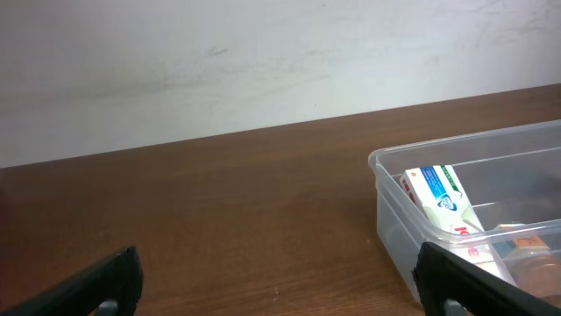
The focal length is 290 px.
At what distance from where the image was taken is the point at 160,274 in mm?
310

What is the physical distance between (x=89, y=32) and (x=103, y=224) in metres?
0.337

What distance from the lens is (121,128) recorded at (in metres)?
0.580

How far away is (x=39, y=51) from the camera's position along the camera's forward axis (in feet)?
1.627

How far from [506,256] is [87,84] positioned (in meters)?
0.657

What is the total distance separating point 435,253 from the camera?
84 millimetres

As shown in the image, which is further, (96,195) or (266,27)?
(266,27)

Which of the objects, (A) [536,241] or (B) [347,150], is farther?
(B) [347,150]

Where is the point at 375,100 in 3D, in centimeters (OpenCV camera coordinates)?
(20.6, -12.8, 62.3)

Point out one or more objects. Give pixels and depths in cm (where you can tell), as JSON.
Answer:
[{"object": "pale wall", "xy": [264, 61], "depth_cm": 55.3}, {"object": "container", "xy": [394, 171]}]

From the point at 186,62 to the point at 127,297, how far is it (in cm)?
51.9

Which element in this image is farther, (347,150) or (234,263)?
(347,150)

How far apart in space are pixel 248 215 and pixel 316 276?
12.9 cm

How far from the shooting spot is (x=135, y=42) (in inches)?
19.98

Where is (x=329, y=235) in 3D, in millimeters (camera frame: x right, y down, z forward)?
(56, 90, 334)

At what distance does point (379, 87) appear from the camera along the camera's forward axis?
0.610 m

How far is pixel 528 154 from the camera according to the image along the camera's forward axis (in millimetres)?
317

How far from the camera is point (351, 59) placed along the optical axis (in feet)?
1.877
